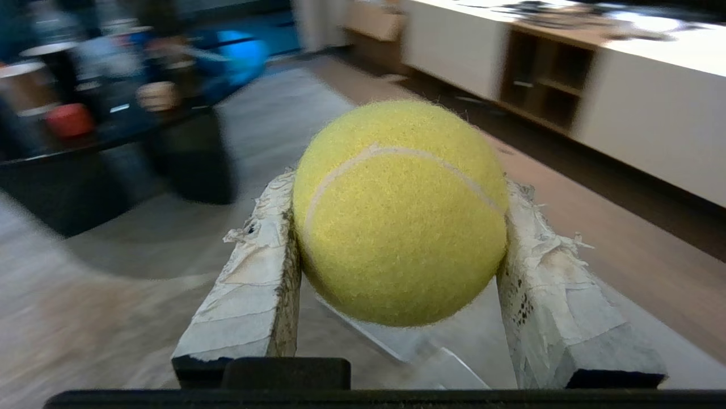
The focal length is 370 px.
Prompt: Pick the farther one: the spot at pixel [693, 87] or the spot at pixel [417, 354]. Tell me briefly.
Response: The spot at pixel [693, 87].

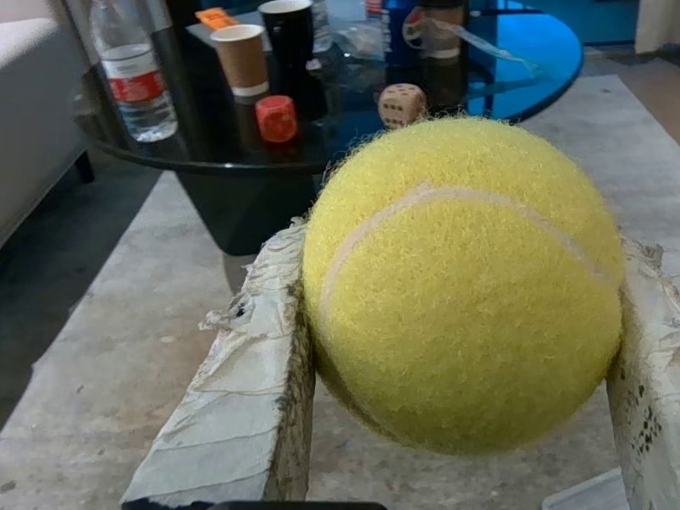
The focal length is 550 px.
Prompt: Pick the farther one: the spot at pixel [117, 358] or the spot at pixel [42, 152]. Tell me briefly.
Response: The spot at pixel [42, 152].

